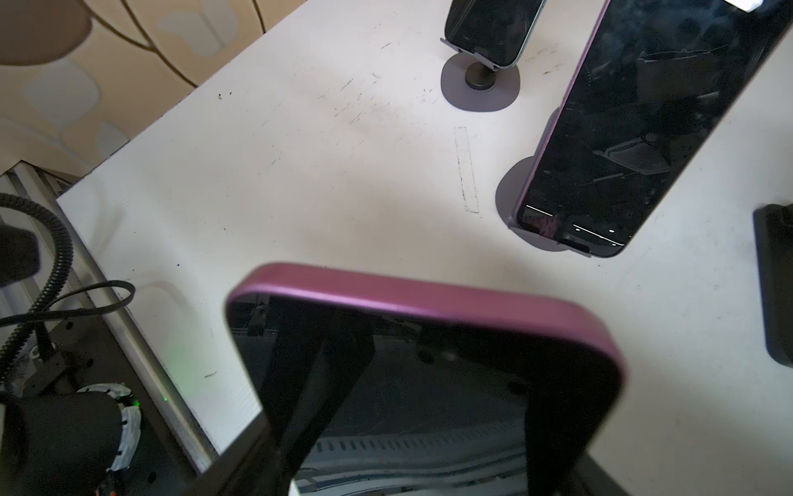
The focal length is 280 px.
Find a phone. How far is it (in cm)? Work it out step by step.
Pixel: (673, 57)
Edges: (582, 58), (700, 146)
Size in pixels = √((700 - 582)² + (146 - 58)²) = 147 px
True size ≈ 7.4 cm
Depth = focal length × true size / size in pixels = 280 × 7.4 / 147 = 14.1 cm
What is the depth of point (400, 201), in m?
0.256
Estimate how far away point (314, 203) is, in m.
0.264
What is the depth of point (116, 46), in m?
0.314
